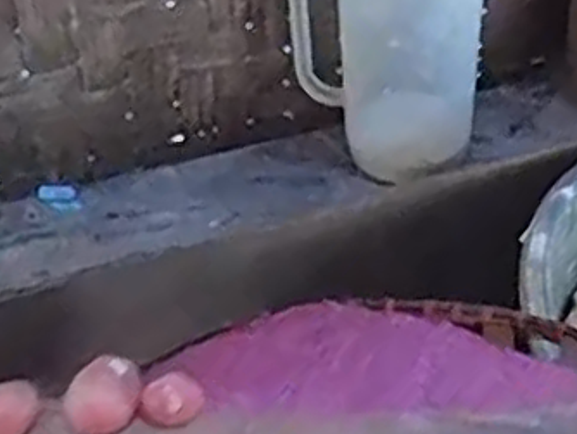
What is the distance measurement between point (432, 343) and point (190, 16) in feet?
1.21

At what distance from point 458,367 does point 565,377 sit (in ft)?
0.17

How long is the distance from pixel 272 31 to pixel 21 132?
202 mm

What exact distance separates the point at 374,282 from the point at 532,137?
283 millimetres

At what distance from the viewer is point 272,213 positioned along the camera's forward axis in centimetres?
77.8

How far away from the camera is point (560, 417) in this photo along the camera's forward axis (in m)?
0.26

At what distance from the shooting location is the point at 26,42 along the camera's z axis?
731 mm

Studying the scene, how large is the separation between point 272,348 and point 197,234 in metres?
0.28

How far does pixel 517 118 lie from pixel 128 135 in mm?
331

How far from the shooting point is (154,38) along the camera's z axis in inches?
30.24

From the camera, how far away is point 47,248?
2.477 feet

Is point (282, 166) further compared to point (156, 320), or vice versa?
point (282, 166)

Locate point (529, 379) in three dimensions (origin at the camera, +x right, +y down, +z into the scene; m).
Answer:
(0.114, 0.077, 0.481)

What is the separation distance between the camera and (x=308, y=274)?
634 mm

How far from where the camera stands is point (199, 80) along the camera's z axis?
812 millimetres

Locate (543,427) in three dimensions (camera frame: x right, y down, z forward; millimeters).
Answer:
(65, 54, 260)

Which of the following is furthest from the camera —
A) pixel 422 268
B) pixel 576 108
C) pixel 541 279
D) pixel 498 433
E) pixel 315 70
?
pixel 576 108

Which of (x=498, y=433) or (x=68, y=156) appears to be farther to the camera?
(x=68, y=156)

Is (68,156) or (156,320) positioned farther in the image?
(68,156)

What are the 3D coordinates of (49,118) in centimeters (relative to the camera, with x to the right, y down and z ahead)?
(-17.7, -7.3, 78.0)

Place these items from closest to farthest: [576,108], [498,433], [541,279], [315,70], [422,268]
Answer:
[498,433] < [541,279] < [422,268] < [315,70] < [576,108]

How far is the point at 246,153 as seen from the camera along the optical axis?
0.84 meters

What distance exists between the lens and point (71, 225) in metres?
0.78
